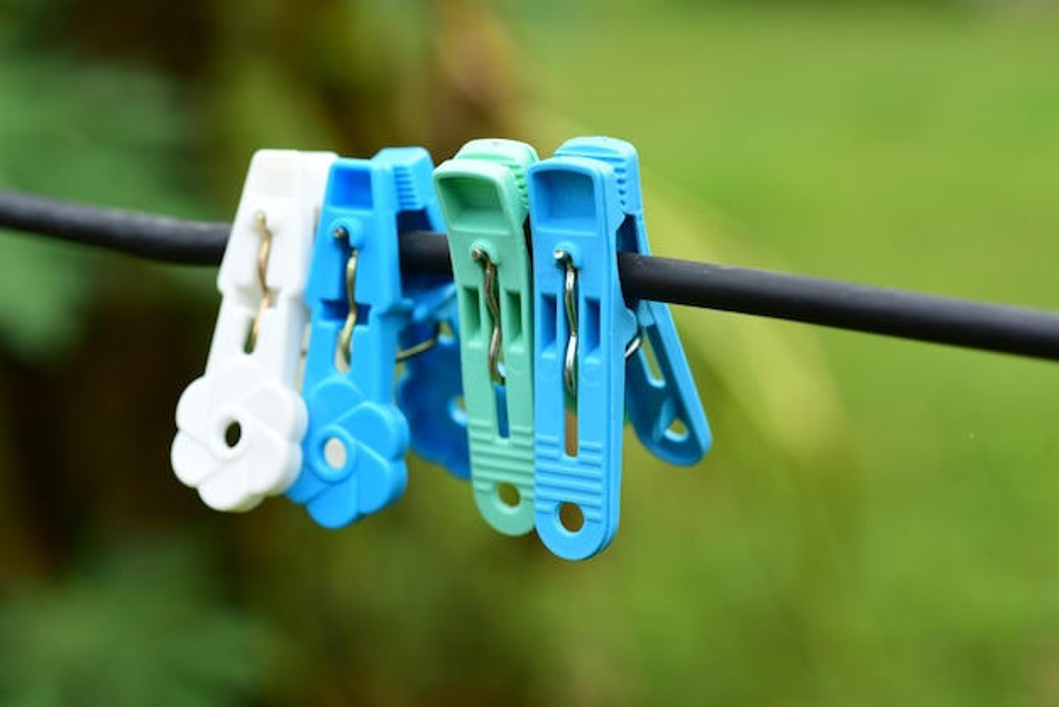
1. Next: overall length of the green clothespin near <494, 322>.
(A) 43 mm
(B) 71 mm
B
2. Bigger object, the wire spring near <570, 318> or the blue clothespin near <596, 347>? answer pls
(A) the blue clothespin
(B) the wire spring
A
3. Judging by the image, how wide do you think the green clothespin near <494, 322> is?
13 mm.
